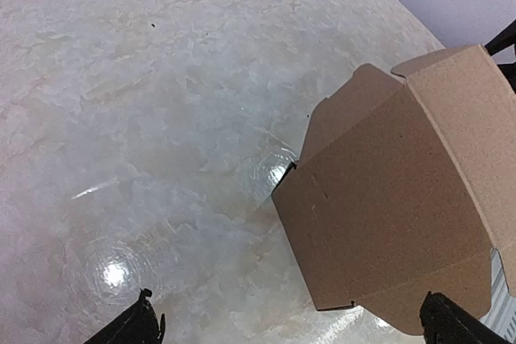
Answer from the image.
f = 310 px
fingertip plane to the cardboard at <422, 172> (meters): 0.074
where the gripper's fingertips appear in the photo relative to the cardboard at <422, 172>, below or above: below
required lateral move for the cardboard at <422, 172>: right
